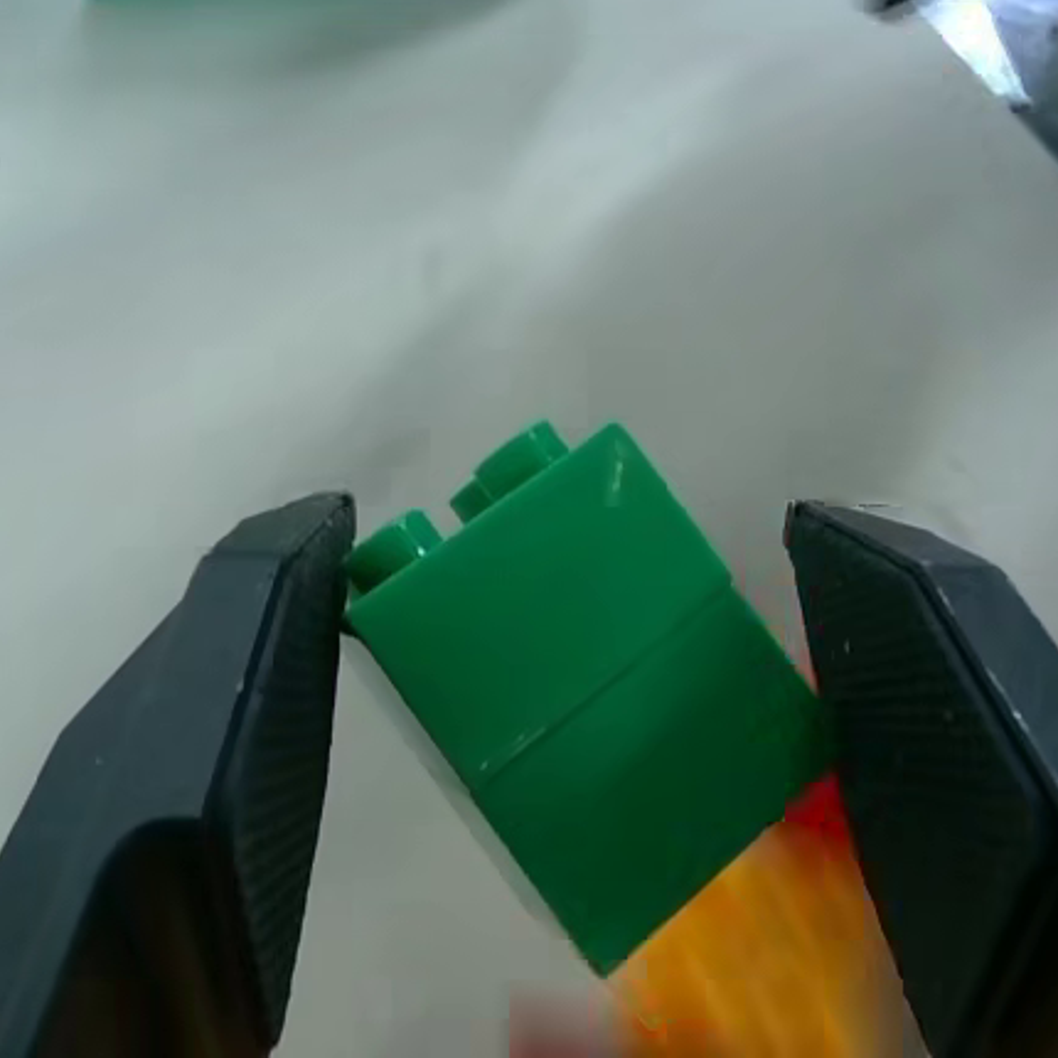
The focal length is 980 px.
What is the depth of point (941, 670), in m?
0.07
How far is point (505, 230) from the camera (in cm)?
24.4
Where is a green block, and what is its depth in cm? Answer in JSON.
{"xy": [572, 640], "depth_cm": 9.0}
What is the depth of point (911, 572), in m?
0.08
